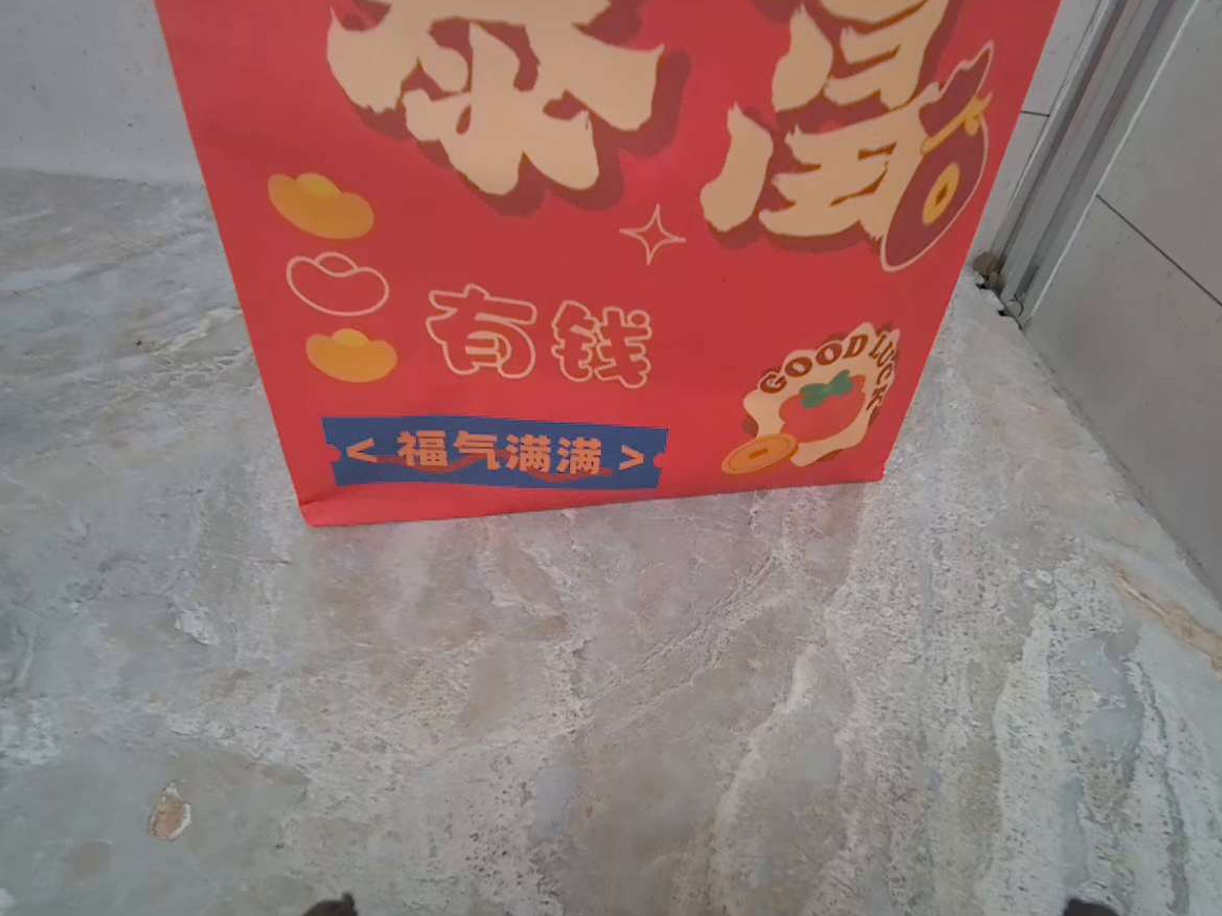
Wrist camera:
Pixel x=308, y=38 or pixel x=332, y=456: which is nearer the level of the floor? Pixel x=332, y=456
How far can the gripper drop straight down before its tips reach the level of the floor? Approximately 7.9 centimetres
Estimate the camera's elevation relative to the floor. Approximately 18.1 centimetres
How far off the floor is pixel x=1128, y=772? Approximately 0.0 centimetres
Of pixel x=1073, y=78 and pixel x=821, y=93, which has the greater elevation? Pixel x=821, y=93
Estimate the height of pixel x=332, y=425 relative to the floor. Approximately 4.1 centimetres
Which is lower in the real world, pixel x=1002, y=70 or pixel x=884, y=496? Pixel x=884, y=496
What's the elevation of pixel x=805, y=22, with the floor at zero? Approximately 14.5 centimetres
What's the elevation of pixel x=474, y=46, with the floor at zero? Approximately 13.3 centimetres
